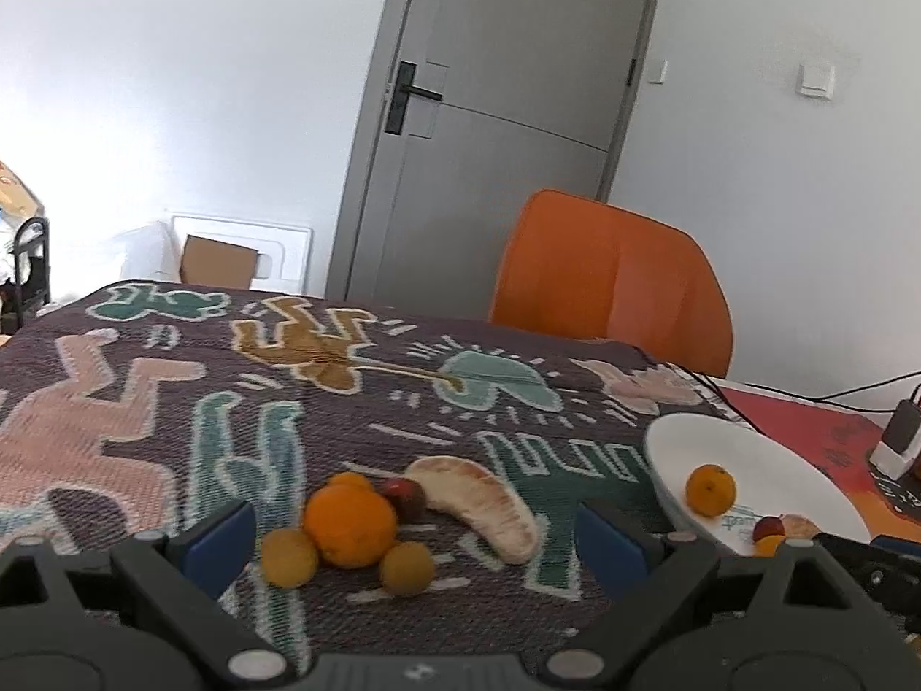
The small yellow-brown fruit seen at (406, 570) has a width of 25 millimetres.
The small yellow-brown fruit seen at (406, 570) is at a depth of 233 millimetres.
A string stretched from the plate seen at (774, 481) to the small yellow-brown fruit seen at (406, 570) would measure 337 millimetres.
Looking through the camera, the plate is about 378 millimetres away.
